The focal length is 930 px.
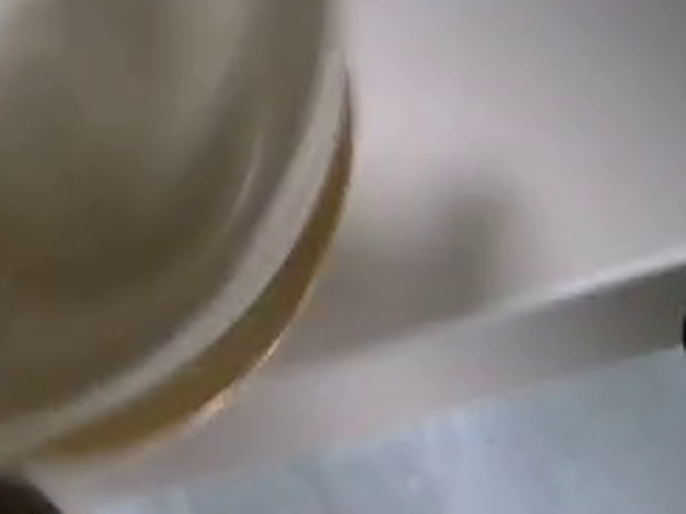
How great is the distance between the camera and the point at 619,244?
0.653 ft

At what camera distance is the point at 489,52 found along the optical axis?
0.216 m

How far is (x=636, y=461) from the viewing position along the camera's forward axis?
0.577 m

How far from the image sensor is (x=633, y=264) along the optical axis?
0.649 feet

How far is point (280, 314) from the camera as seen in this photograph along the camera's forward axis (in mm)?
197

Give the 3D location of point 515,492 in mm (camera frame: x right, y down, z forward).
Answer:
(109, 152, 589)

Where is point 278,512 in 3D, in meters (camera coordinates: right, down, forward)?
(-0.046, 0.177, 0.621)

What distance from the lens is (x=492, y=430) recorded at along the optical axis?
0.600 metres

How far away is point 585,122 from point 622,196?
0.72 inches

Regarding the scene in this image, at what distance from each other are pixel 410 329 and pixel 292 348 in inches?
1.11

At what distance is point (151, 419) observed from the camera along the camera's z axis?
7.58 inches

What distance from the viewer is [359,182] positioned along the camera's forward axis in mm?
217

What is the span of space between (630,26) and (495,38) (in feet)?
0.095

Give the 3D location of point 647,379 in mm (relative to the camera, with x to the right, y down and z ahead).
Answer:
(190, 78, 587)

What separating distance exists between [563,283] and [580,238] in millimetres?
10

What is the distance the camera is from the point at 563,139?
20.7 cm
